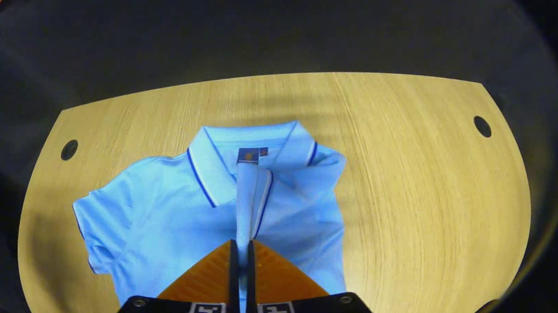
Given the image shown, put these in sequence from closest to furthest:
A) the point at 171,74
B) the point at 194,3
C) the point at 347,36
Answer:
the point at 194,3 < the point at 347,36 < the point at 171,74

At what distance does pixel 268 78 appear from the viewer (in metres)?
0.369

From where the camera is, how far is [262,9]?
0.233 metres

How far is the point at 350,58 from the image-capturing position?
33.7 cm

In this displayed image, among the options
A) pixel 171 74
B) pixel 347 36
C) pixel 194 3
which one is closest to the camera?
pixel 194 3

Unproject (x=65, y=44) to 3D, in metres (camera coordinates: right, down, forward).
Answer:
(-0.354, -0.223, 0.192)

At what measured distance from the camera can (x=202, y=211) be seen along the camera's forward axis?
247 mm

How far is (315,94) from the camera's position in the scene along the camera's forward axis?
347 mm

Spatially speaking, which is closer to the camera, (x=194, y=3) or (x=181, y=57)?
(x=194, y=3)

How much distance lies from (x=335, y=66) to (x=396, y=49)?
125 mm

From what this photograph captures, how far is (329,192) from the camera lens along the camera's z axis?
25.8cm

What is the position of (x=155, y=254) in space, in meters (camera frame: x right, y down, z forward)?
(-0.148, 0.144, 0.220)

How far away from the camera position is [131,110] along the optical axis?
346mm

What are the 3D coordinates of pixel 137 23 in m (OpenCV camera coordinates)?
(-0.194, -0.222, 0.212)

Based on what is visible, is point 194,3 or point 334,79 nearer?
point 194,3

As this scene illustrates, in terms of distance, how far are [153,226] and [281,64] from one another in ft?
1.140

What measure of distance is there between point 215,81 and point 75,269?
1.513ft

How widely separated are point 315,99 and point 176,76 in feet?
0.826

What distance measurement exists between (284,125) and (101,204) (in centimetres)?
30.6

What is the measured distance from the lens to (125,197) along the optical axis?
25.7 cm

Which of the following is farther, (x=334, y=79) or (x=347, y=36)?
(x=334, y=79)

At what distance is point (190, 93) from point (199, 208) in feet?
0.787

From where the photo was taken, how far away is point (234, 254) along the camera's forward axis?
123 millimetres
